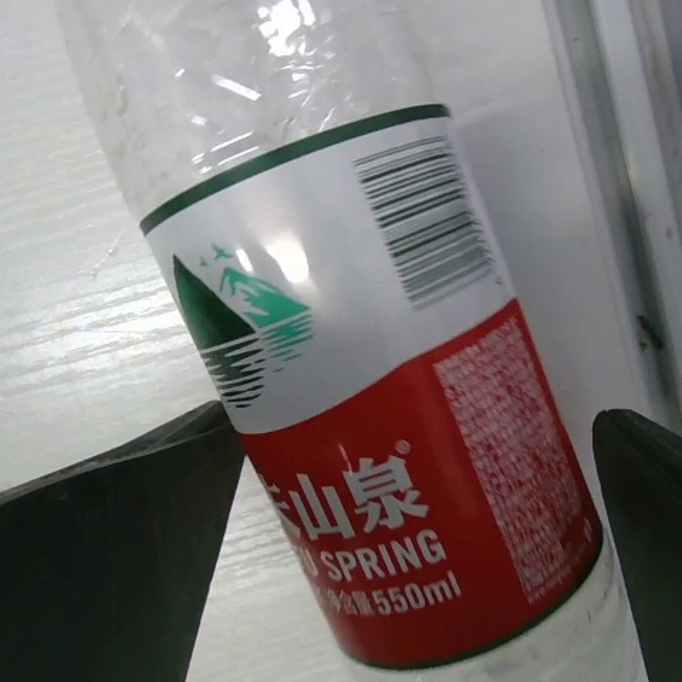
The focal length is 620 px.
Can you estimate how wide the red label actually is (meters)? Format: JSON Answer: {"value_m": 0.054}
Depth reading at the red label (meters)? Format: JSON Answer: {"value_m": 0.101}
